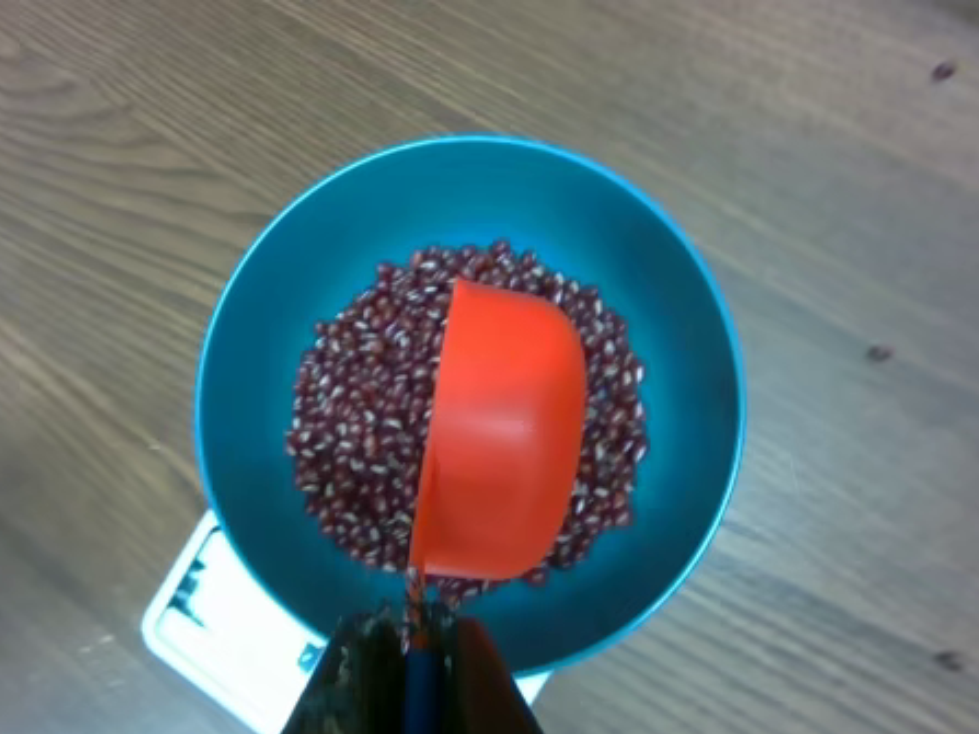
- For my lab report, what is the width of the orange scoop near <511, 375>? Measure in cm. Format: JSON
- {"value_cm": 2.9}
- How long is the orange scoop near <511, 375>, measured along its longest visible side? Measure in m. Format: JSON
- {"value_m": 0.056}
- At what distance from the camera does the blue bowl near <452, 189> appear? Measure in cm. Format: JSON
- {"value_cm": 24.7}
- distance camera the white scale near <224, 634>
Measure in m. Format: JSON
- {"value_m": 0.295}
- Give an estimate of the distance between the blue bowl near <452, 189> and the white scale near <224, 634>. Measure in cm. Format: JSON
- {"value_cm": 20.1}
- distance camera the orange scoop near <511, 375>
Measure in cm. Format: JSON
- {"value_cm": 13.0}
